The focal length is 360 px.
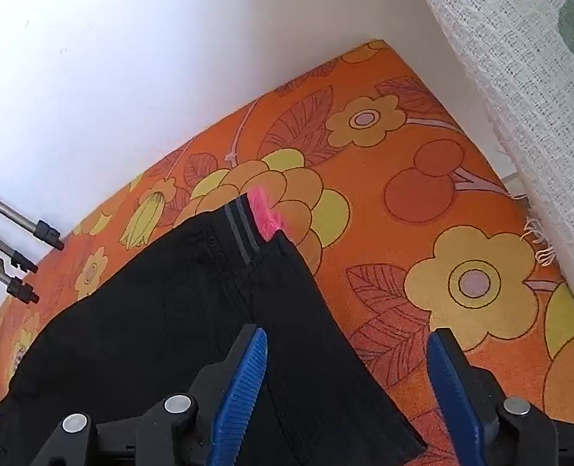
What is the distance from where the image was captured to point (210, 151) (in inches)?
13.82

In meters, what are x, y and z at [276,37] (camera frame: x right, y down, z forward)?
(-0.016, -0.186, 0.314)

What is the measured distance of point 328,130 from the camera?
0.901ft

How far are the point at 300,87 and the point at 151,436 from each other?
1.074 feet

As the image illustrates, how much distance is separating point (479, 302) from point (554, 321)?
0.039m

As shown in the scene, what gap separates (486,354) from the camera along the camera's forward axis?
0.452 feet

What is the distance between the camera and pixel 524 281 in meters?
0.144

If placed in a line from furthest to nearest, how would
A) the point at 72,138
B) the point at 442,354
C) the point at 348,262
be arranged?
the point at 72,138 → the point at 348,262 → the point at 442,354

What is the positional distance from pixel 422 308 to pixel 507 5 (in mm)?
145

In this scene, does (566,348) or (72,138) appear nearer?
(566,348)

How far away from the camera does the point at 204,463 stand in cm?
6.1

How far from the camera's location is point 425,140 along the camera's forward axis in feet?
0.727

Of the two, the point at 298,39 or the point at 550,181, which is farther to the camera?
the point at 298,39

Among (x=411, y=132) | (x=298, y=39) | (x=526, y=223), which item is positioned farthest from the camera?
(x=298, y=39)

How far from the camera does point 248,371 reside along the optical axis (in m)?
0.093

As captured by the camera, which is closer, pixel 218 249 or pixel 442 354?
pixel 442 354

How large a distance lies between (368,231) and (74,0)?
0.337 meters

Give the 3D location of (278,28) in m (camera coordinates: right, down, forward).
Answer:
(-0.014, -0.192, 0.306)

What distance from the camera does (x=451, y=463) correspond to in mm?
120

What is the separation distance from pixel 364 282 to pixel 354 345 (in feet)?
0.117

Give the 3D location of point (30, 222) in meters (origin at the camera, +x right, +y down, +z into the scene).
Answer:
(-0.359, -0.017, 0.414)

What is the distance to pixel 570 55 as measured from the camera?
9.8 cm

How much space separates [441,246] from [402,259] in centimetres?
2.2
